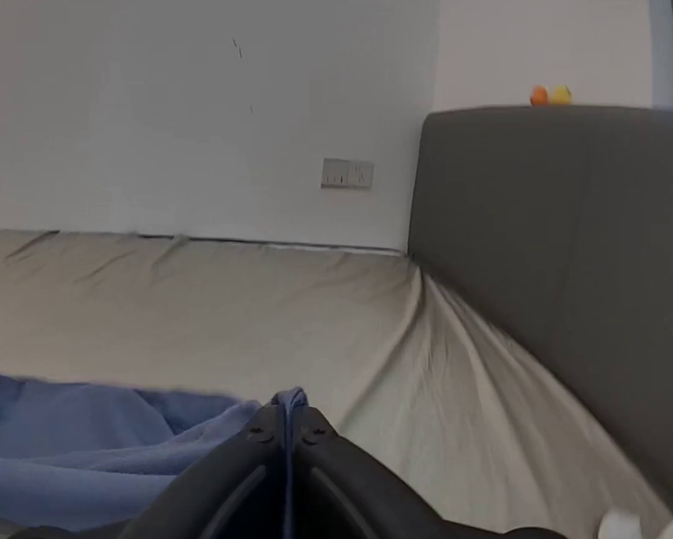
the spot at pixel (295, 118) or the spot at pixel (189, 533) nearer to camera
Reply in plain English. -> The closer one is the spot at pixel (189, 533).
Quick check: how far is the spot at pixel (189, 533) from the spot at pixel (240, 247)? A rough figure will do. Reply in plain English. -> It's about 107 centimetres.
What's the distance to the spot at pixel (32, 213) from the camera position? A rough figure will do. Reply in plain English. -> 93 centimetres or so.
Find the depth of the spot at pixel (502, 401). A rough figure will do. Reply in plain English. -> Close to 51 centimetres.
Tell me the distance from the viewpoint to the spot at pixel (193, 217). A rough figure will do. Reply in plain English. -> Approximately 109 centimetres.
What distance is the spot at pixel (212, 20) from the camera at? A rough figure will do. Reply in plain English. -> I'd say 88 centimetres.
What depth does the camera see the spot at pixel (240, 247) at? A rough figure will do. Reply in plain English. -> That's 107 centimetres.
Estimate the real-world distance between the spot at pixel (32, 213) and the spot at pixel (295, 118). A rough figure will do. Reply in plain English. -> That's roughly 99 centimetres.
